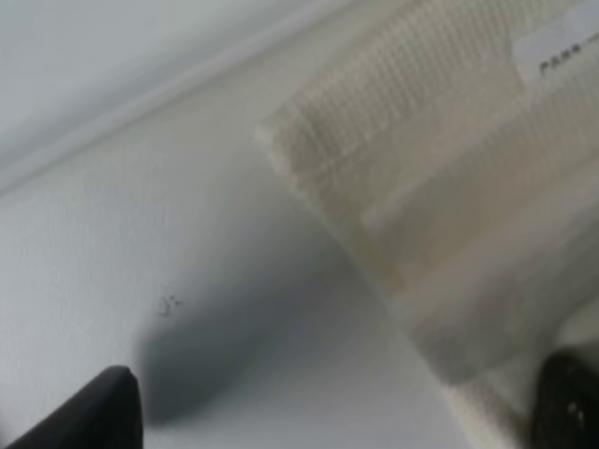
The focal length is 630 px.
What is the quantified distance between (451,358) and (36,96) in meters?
0.085

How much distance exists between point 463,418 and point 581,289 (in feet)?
0.104

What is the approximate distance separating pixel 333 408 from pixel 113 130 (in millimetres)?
65

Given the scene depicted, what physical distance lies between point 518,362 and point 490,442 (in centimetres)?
1.7

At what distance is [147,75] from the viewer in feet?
0.357

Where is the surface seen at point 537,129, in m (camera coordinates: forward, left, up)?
(0.100, -0.038, 0.015)

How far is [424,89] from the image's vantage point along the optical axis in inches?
3.94

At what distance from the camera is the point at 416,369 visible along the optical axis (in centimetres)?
11.5

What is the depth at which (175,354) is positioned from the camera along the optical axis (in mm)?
119

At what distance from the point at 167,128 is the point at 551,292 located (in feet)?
0.231

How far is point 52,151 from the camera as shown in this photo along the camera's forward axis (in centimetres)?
11.2

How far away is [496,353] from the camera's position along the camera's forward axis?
0.354ft

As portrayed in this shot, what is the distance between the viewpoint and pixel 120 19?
0.107m

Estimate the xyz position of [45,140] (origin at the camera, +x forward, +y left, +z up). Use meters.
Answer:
(0.112, 0.045, 0.015)

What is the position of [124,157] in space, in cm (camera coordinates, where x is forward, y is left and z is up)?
(11.0, 3.0, 1.2)

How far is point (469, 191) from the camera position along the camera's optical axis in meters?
0.103

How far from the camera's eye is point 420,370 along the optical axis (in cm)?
11.5

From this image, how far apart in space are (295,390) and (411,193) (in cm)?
4.4
